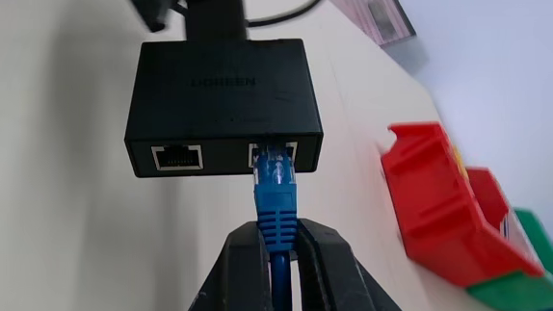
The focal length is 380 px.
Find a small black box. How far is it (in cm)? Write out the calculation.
Pixel: (211, 101)
Opposite edges: (130, 110), (316, 104)
Span in pixels = √((316 − 130)² + (110 − 104)²) = 186 px
Real span ≈ 5.8 cm
Distance = focal length × real span ÷ span in pixels = 380 × 5.8 ÷ 186 = 11.8 cm
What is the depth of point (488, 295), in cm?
42.1
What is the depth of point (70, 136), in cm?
18.7
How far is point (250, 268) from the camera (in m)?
0.07
